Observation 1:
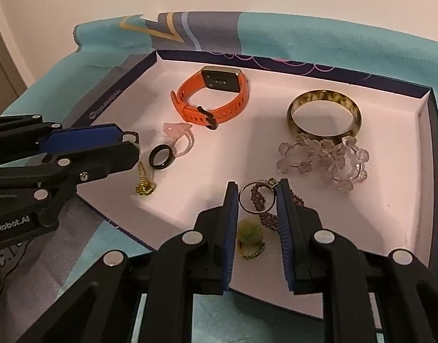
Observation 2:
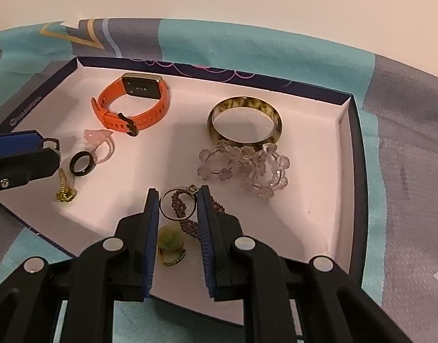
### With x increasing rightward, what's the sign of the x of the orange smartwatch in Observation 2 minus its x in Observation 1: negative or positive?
Negative

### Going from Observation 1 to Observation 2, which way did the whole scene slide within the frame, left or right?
Left

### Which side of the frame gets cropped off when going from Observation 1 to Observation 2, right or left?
Left

